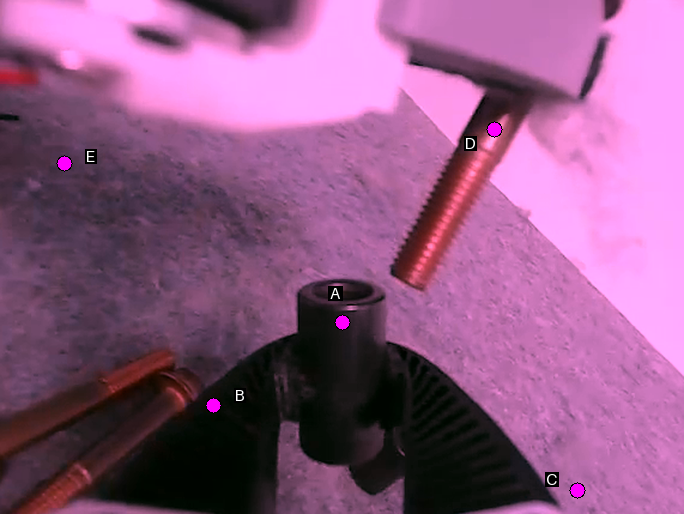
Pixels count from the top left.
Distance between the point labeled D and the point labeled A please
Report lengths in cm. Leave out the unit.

5.1

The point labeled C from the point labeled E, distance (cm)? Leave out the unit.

28.5

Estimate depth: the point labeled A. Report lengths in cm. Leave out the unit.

10.7

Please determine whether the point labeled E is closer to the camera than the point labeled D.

no

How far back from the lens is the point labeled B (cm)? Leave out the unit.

10.0

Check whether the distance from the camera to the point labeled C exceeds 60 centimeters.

no

